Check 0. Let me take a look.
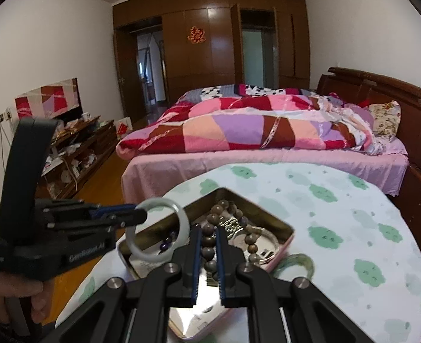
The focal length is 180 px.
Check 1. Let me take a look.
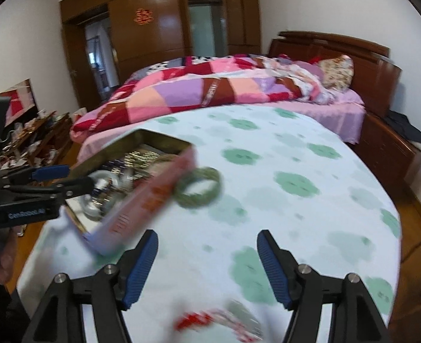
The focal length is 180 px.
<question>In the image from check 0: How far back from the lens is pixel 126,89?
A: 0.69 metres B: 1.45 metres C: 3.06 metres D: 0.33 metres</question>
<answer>C: 3.06 metres</answer>
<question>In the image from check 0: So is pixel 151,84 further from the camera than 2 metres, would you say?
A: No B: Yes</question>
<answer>B: Yes</answer>
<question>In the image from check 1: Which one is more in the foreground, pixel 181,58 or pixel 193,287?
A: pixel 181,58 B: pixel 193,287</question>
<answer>B: pixel 193,287</answer>
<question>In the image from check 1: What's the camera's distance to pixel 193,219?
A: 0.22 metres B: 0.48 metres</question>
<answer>A: 0.22 metres</answer>
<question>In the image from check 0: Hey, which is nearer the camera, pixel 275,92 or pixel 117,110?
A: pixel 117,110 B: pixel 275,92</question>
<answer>B: pixel 275,92</answer>
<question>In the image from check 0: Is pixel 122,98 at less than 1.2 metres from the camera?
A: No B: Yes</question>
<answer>A: No</answer>
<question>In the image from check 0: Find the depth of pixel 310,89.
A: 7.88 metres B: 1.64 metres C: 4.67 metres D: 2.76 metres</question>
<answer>D: 2.76 metres</answer>
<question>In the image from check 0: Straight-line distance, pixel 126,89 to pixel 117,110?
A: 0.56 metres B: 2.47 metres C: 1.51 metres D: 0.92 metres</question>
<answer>A: 0.56 metres</answer>
